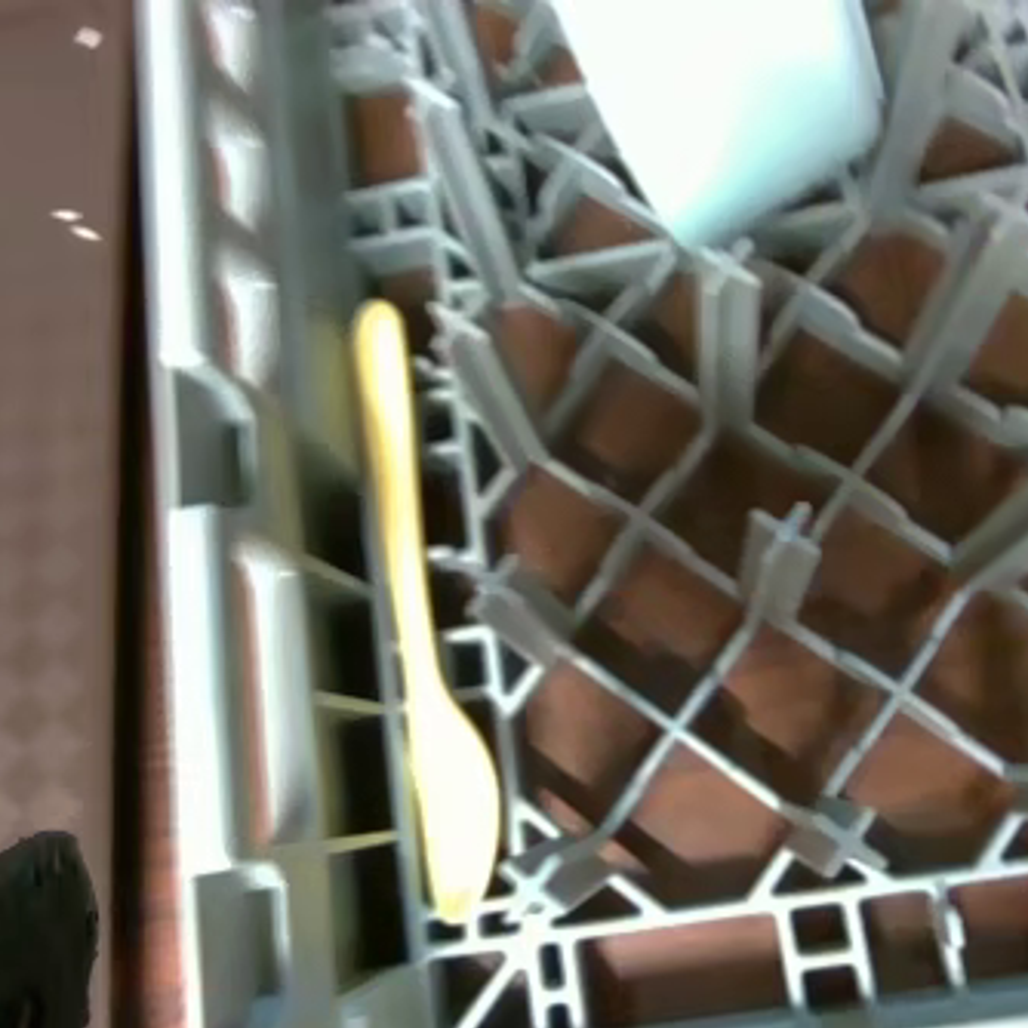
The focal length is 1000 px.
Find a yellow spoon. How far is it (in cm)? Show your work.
Location: (457, 789)
Edges: (383, 303), (473, 906)
Size in the image = √((473 − 383)² + (906 − 303)²) = 610 px
Physical size ≈ 15.6 cm
Distance from the camera = focal length × physical size ÷ size in the image = 1000 × 15.6 ÷ 610 = 25.6 cm
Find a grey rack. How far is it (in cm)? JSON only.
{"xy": [333, 1011], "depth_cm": 19.7}
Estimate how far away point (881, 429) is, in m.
0.254
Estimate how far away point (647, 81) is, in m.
0.181
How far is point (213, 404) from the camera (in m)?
0.204
